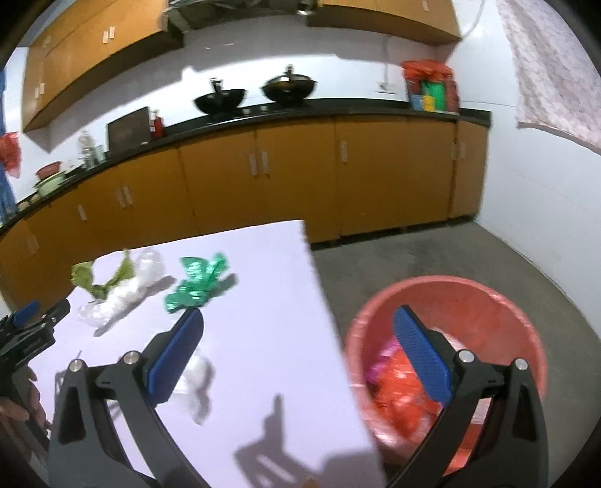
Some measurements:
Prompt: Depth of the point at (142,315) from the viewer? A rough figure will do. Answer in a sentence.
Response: Measured from the camera, the point at (142,315) is 288 mm away.

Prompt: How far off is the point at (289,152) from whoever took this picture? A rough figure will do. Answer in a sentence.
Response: The photo places the point at (289,152) at a depth of 1017 mm.

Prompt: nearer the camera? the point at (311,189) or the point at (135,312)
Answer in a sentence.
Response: For the point at (311,189) versus the point at (135,312), closer to the camera is the point at (135,312).

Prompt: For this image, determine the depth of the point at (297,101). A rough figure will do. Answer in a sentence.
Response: The point at (297,101) is at a depth of 1114 mm.

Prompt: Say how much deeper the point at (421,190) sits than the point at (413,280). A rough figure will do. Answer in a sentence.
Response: The offset in depth of the point at (421,190) relative to the point at (413,280) is 895 mm.

